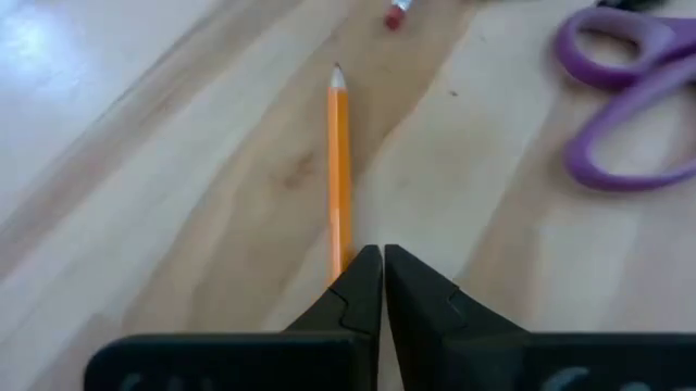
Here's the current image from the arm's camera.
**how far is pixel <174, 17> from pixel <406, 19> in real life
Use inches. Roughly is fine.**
4 inches

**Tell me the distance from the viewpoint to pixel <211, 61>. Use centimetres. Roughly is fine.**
13 centimetres

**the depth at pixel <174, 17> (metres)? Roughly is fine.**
0.13 metres

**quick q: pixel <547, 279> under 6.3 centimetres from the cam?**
no

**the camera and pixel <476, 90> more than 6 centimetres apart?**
yes

